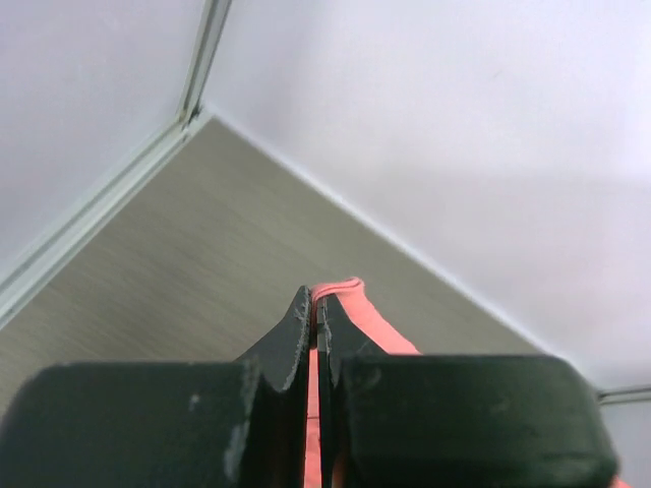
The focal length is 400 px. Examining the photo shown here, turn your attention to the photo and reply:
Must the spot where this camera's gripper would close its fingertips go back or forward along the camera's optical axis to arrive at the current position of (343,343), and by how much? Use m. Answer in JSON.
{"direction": "back", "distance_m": 0.059}

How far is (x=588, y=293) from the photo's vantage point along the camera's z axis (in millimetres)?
776

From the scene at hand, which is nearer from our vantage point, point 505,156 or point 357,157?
point 505,156

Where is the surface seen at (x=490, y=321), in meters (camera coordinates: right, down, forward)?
(0.369, 0.170, 0.893)

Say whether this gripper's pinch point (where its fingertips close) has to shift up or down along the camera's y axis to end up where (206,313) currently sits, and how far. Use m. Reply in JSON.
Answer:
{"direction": "down", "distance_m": 0.084}

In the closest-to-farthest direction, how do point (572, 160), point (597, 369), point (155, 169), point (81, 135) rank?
1. point (81, 135)
2. point (572, 160)
3. point (155, 169)
4. point (597, 369)

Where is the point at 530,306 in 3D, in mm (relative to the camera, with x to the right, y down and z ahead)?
(443, 131, 861)

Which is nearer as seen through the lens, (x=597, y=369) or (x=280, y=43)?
(x=280, y=43)

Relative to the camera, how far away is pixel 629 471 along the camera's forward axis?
2.838ft

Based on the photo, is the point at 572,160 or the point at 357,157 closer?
the point at 572,160

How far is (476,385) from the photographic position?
0.033 metres

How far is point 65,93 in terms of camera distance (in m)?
0.421

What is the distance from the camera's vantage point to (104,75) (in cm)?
46.7

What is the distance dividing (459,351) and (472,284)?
153 millimetres

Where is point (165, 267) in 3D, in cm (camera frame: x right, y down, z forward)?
(-24.6, 3.3, 60.7)

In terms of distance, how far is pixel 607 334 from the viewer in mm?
842

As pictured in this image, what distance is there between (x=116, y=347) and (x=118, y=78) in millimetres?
349

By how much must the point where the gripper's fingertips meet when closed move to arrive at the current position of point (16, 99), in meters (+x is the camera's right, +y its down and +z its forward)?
(-0.282, -0.154, 0.215)

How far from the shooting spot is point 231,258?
665 millimetres

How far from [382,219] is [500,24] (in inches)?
16.05

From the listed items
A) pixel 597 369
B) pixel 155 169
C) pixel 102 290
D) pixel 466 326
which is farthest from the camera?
pixel 597 369

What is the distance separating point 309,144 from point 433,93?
251 mm

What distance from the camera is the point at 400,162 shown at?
0.710 m

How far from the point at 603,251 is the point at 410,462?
2.694 ft

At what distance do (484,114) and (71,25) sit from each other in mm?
526

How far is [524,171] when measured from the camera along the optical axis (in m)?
0.637

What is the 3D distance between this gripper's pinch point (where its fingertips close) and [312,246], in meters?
0.604
